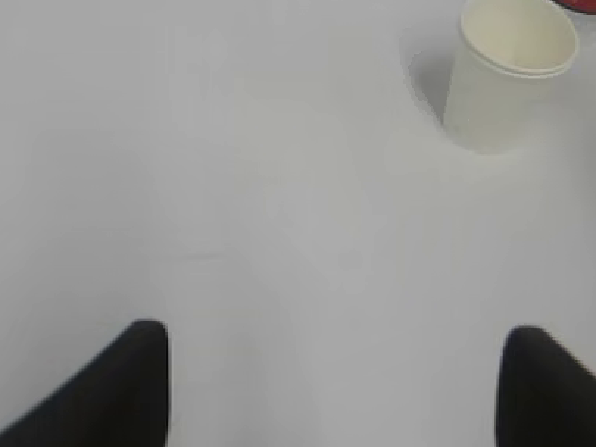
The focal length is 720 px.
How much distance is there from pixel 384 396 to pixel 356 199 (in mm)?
122

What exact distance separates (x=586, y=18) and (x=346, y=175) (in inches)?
8.81

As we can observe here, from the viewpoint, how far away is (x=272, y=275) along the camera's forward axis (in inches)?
15.71

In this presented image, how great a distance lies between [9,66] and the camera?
48.2 cm

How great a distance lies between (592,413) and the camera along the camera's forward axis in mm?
91

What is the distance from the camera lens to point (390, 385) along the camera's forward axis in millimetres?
366

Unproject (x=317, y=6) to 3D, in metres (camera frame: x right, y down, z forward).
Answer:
(0.014, -0.166, 0.542)

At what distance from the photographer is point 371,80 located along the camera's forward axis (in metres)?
0.50

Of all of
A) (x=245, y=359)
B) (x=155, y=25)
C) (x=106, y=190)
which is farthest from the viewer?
(x=155, y=25)

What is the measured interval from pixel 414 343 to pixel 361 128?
0.505 ft

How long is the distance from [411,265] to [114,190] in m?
0.18

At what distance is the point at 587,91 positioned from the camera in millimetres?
504

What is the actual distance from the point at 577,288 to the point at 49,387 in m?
0.28

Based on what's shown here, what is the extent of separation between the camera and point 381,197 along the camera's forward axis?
43.6cm

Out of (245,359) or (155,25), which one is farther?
(155,25)

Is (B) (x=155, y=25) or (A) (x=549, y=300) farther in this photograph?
(B) (x=155, y=25)

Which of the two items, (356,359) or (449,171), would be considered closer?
(356,359)

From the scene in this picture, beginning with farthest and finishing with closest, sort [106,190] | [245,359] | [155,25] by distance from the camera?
[155,25], [106,190], [245,359]

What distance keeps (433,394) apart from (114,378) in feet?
0.94

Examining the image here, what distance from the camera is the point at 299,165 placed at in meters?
0.45

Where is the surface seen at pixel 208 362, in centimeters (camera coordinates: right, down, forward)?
(-4.4, 6.8, 36.8)

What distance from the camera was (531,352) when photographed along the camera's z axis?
10.7cm

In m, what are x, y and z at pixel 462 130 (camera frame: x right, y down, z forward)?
(0.105, -0.059, 0.454)
